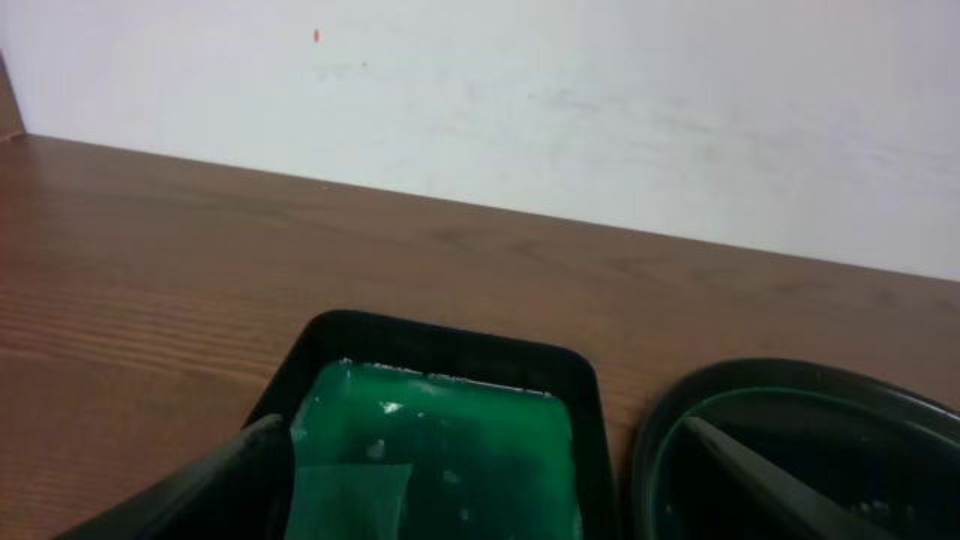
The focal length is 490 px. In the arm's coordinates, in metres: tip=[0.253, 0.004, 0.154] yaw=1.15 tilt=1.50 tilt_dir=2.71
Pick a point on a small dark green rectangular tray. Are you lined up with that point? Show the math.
Small dark green rectangular tray: at (449, 435)
Where the gripper would land if it went straight down: below the picture
Error right in the picture ~ 0.008 m
Error up in the picture ~ 0.142 m
Picture right, in the arm's axes = (cos(yaw), sin(yaw)) = (cos(1.15), sin(1.15)) = (0.408, 0.913)
Picture up, in the arm's axes = (-sin(yaw), cos(yaw)) = (-0.913, 0.408)
Move = error right * picture right + error up * picture up = 0.008 * (0.408, 0.913) + 0.142 * (-0.913, 0.408) = (-0.126, 0.065) m
Goal = tip + move = (0.253, 0.004) + (-0.126, 0.065) = (0.127, 0.069) m
Distance to move = sqrt((-0.126)**2 + 0.065**2) = 0.142 m
Lined up (within 0.02 m)? 0.142 >= 0.02, so no
